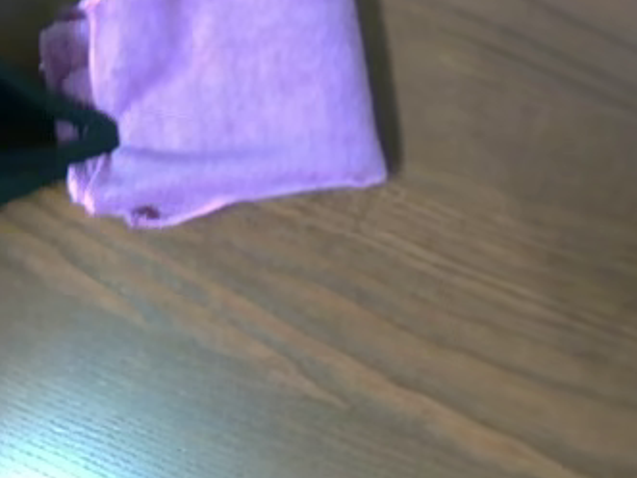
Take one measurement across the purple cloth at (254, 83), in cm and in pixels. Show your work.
Actual size ≈ 13.1 cm
Edge pixels: (106, 112), (363, 63)
Size in pixels = √((363 − 106)² + (112 − 63)²) = 262 px
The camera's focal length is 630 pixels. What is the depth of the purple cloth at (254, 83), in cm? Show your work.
Depth = focal length × actual size ÷ size in pixels = 630 × 13.1 ÷ 262 = 31.5 cm
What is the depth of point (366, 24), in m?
0.32
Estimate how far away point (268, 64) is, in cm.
31.4
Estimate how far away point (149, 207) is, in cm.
31.4
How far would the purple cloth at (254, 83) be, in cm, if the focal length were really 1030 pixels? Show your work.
Depth = focal length × actual size ÷ size in pixels = 1030 × 13.1 ÷ 262 = 51.5 cm
